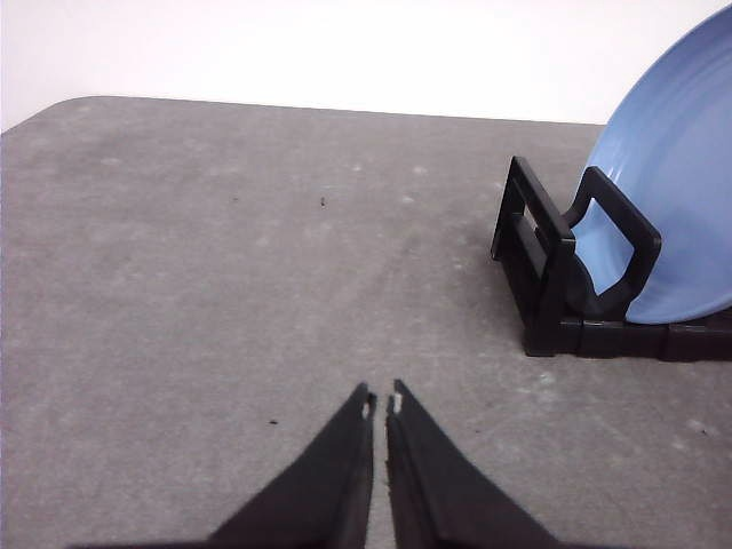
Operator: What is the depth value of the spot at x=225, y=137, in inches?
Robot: 24 inches
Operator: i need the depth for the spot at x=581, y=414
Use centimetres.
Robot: 28 centimetres
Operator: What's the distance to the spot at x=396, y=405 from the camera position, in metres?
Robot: 0.11 metres
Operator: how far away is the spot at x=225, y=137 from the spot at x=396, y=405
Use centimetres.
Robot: 55 centimetres
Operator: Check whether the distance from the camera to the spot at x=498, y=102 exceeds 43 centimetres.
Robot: yes
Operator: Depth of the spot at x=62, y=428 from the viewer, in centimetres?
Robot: 25 centimetres
